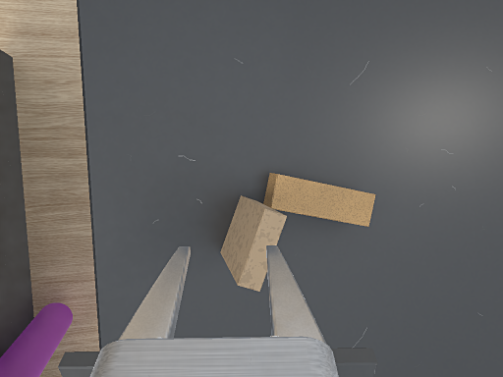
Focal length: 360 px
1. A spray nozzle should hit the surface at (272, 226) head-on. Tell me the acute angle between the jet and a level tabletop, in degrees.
90
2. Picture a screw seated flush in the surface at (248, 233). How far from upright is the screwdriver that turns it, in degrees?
90
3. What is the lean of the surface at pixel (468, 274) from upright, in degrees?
90
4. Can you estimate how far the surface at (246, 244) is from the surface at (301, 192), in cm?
7.3
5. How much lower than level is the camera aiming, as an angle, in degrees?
76
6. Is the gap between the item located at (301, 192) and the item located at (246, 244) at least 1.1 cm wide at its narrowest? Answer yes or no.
no
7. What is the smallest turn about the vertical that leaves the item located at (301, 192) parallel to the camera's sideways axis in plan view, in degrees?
12
